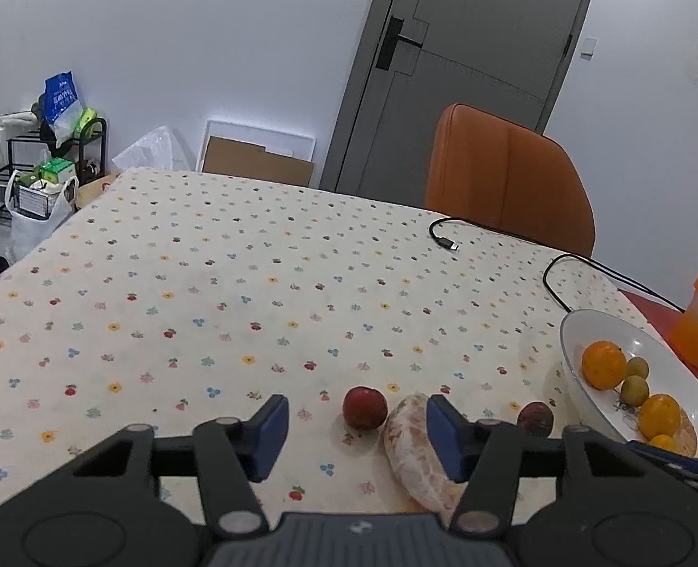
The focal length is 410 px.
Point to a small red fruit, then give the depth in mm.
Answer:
[364, 407], 199 mm

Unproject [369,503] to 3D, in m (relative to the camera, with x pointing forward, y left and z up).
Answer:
(0.170, -0.009, -0.102)

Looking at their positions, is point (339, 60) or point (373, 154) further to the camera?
point (373, 154)

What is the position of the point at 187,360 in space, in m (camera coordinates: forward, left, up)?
(0.215, 0.092, -0.043)

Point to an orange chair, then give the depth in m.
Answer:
(511, 177), 0.708 m

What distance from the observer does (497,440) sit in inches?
3.41

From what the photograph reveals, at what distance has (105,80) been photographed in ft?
4.368

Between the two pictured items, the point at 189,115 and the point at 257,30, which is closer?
the point at 257,30

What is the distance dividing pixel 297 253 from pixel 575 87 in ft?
5.346

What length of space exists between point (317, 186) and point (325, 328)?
4.862 ft

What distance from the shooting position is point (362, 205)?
48.8 cm

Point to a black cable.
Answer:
(546, 274)

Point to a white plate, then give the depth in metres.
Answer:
(692, 379), 0.283 metres

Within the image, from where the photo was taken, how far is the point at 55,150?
4.238ft

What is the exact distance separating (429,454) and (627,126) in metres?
1.425

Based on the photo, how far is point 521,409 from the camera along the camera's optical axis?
23.2 cm

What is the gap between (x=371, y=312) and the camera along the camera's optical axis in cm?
30.3

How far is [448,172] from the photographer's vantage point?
1.856 ft

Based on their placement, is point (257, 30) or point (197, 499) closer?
point (197, 499)

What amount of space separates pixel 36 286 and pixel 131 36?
159.6 centimetres

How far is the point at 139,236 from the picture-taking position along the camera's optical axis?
308 millimetres

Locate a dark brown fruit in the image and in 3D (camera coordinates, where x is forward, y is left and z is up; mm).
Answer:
(538, 417), at (219, -116, -81)
